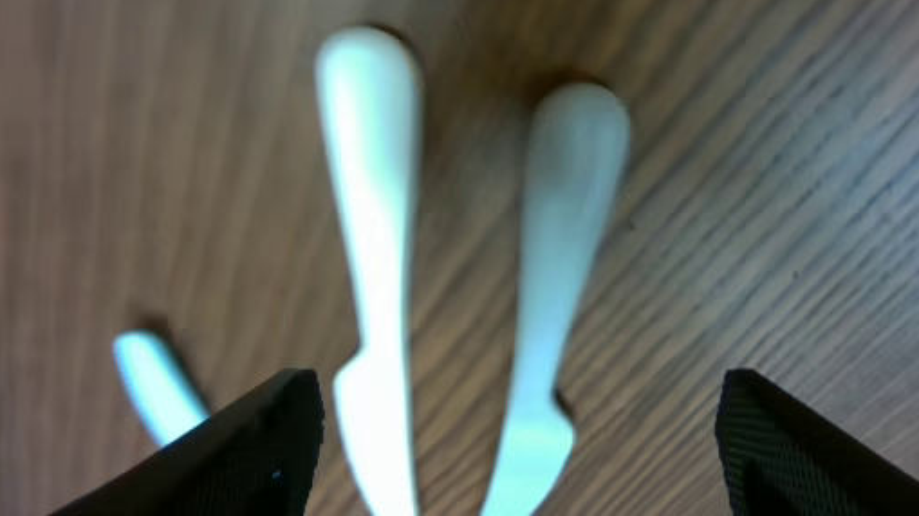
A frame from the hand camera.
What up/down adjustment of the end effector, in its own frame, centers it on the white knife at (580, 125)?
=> 1.1 in up
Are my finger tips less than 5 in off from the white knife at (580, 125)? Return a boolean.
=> True
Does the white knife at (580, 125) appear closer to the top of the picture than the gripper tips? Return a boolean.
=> True
